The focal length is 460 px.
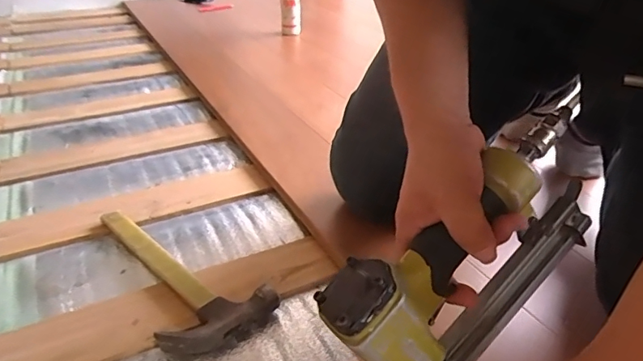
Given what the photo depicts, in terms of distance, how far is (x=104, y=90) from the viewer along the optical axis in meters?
1.109

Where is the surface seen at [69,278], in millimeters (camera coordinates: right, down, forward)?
(-304, 118, 550)

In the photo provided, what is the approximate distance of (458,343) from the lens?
403 millimetres

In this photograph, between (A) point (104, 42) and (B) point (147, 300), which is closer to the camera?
(B) point (147, 300)

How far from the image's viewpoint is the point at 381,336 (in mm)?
318

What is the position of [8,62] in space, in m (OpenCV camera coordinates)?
(-0.848, -0.319, 1.244)

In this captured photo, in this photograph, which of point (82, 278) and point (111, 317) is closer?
point (111, 317)

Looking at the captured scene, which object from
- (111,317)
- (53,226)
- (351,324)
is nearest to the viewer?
(351,324)

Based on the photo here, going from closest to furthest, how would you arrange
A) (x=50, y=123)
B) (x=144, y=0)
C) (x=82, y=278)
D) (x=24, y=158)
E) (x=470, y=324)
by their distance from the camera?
(x=470, y=324) < (x=82, y=278) < (x=24, y=158) < (x=50, y=123) < (x=144, y=0)

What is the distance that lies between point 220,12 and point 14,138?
122.9 cm

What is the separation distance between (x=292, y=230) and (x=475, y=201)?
0.349m

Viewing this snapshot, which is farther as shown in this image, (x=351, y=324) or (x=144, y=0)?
(x=144, y=0)

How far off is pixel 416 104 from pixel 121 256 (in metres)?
0.417

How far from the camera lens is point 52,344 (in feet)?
1.534

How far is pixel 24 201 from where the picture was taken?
698mm

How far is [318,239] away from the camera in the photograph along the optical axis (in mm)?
629

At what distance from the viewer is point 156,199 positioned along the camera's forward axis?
0.698 m

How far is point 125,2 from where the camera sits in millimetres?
2007

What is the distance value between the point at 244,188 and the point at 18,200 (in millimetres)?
349

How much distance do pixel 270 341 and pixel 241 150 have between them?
0.452 meters

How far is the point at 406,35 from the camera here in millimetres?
394

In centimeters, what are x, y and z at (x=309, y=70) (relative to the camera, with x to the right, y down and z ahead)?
(-3.9, -36.4, 153.5)

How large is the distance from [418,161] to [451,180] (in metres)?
0.030
